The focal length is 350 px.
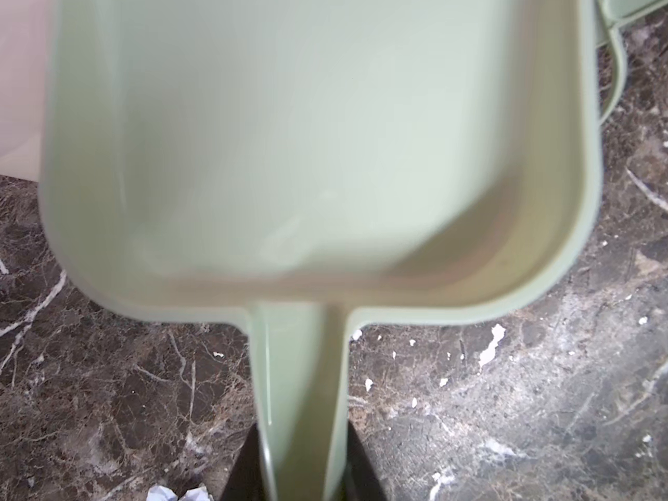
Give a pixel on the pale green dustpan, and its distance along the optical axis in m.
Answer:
(315,128), 0.090 m

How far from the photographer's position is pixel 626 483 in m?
0.257

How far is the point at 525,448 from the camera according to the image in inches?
10.43

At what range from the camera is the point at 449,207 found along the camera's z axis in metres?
0.088

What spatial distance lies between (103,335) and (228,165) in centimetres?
30.4

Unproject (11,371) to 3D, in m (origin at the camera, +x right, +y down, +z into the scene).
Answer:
(-0.321, 0.112, 0.322)

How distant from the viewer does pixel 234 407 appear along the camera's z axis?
0.958 feet

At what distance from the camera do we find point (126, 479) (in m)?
0.301

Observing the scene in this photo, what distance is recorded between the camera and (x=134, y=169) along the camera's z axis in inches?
3.62

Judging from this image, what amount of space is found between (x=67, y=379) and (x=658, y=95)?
20.80 inches

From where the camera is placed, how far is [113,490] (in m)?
0.302

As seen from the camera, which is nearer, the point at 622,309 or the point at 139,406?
the point at 622,309

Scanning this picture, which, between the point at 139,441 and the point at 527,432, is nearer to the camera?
the point at 527,432

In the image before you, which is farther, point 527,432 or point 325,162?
point 527,432

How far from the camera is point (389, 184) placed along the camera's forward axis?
0.292ft

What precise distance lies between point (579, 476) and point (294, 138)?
0.981ft

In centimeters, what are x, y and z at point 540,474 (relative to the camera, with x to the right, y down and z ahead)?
(14.2, 14.6, 26.3)

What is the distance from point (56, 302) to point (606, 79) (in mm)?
497
